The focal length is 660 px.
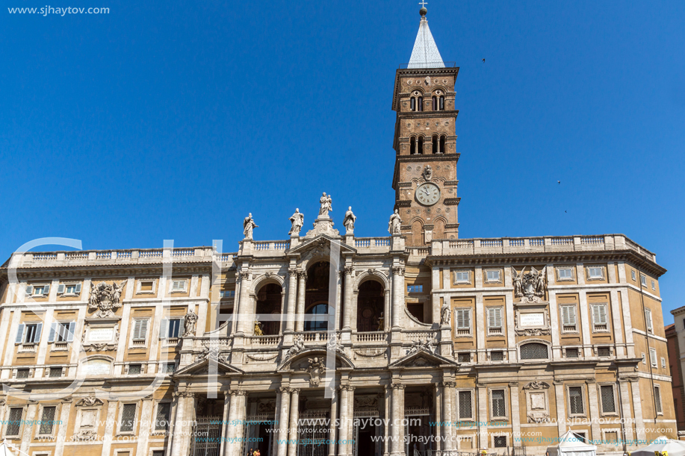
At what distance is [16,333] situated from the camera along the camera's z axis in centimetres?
5156

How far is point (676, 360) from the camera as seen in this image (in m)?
66.7

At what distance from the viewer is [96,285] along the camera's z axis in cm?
5259

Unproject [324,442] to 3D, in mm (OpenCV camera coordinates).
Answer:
(-1207, 14430, 44531)

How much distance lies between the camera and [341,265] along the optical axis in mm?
49312

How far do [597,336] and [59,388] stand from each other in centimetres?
3970

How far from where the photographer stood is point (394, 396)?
44.4 m

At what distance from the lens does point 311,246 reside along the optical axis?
4966 cm

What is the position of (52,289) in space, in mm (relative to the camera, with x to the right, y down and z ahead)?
(-23094, 4881, 52719)

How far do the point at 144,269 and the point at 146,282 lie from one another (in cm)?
108

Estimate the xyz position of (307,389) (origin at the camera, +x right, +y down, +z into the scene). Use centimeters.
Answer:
(-242, 1111, 4556)

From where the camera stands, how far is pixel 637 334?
47688mm

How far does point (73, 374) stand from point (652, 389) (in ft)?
139

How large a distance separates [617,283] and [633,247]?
419 centimetres

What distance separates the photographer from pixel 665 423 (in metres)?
46.2

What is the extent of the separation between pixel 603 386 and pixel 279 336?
22.9 meters

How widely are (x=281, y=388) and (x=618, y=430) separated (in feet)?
75.2

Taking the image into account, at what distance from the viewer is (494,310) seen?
48.4 m
